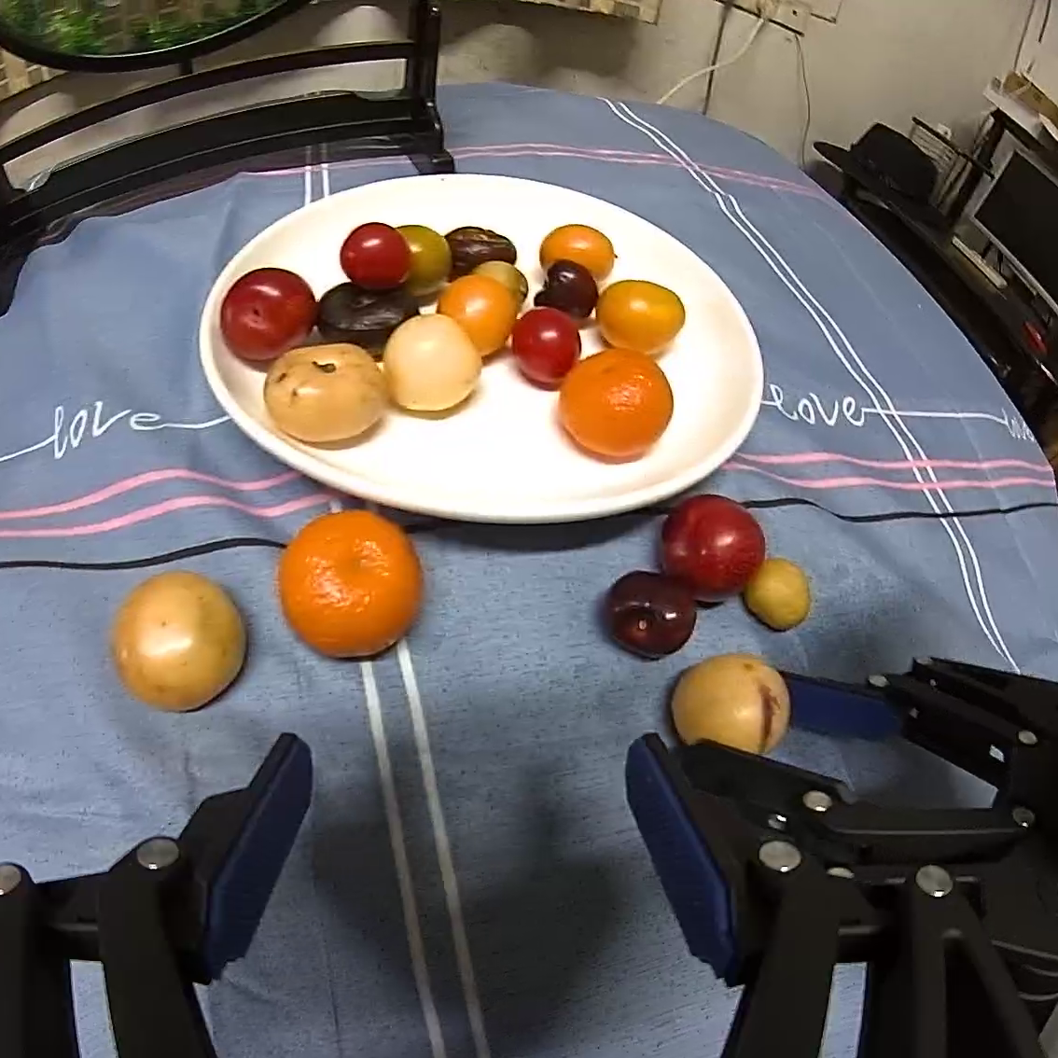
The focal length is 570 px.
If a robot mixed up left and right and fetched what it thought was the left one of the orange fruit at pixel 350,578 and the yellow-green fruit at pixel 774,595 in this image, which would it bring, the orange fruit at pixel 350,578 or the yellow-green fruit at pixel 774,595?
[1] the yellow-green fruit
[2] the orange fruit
1
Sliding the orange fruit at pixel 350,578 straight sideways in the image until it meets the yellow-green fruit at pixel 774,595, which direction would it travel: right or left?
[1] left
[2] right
2
